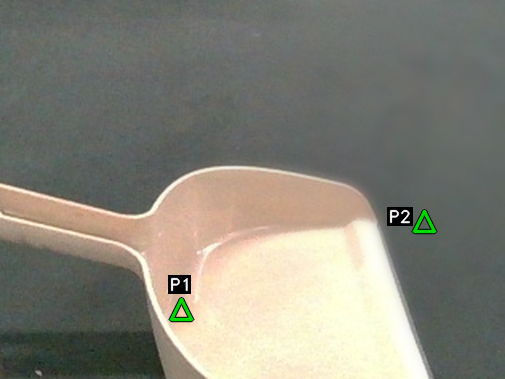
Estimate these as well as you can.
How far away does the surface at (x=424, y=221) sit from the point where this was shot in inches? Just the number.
20.6

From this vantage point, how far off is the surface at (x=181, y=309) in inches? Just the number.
15.8

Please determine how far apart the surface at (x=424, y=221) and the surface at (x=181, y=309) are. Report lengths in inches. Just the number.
8.8

